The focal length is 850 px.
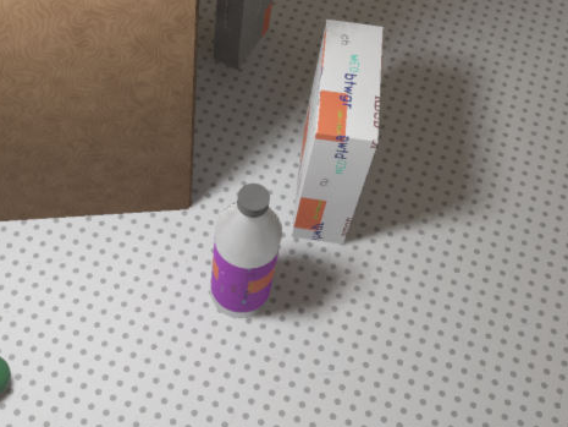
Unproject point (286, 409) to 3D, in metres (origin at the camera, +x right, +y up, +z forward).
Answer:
(0.002, -0.202, 0.895)

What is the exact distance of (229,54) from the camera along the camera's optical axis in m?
1.109

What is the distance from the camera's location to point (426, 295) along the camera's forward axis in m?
0.983

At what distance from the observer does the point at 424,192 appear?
105.6cm

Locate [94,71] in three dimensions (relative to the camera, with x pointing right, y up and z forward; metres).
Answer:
(-0.175, 0.131, 0.775)

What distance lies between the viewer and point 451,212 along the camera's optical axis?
1.046 metres

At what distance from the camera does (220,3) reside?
3.417 ft

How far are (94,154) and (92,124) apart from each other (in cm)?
5.3

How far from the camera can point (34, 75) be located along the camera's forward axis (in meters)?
0.767

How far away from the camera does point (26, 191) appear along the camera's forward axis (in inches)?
36.40

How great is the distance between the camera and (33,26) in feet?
2.343

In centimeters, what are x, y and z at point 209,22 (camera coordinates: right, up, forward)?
(-10.2, 26.3, 116.6)

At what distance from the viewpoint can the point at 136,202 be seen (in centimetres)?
97.6
